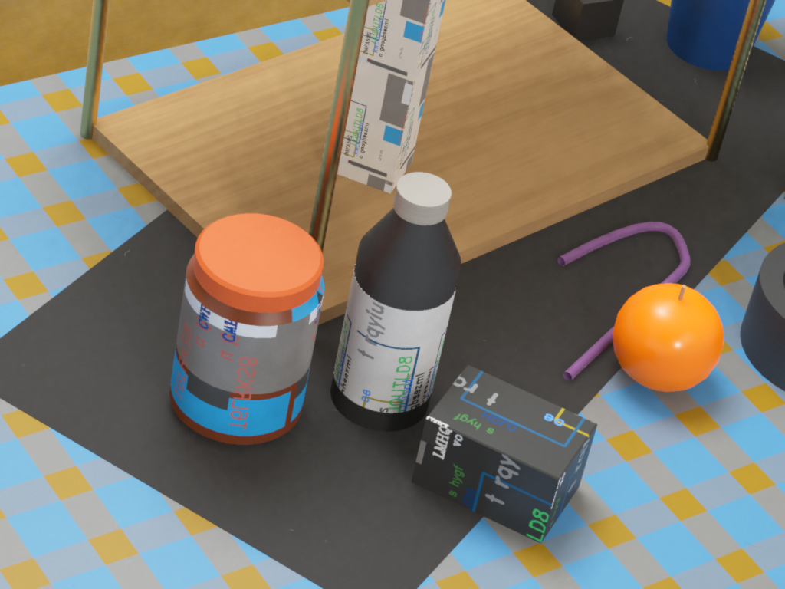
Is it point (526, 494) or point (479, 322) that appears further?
point (479, 322)

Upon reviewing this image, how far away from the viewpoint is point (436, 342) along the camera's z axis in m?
1.386

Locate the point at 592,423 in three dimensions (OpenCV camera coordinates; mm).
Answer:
(111, 72, 1372)

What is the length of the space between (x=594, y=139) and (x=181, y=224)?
0.979 feet

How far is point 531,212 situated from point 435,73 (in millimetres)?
153

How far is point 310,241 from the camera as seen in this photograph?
1.352 metres

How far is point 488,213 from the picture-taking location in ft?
5.149

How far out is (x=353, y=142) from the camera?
61.20 inches

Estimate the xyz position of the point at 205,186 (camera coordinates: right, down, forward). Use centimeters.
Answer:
(-11.7, -6.7, 154.4)

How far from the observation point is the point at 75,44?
200.3 centimetres

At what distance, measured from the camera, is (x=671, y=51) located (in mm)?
1766

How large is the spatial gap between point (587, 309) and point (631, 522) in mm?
182

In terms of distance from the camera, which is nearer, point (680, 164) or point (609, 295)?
point (609, 295)

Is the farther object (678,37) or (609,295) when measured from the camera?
(678,37)

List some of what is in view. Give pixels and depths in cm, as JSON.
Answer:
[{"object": "box", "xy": [503, 453], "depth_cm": 134.3}]

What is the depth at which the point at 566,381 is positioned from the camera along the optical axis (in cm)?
147.4

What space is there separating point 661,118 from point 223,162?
0.314 m

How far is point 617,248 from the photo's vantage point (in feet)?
5.185
